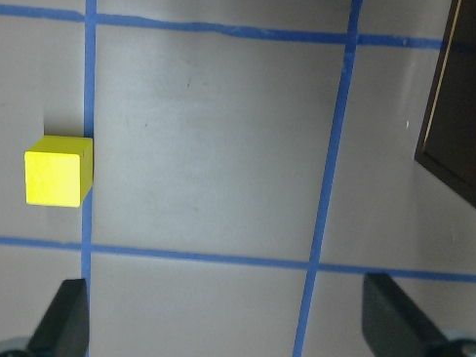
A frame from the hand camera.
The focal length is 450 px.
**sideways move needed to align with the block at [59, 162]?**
Roughly 128 millimetres to the left for the block at [59, 162].

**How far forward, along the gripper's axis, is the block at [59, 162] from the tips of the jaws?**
Roughly 244 millimetres.

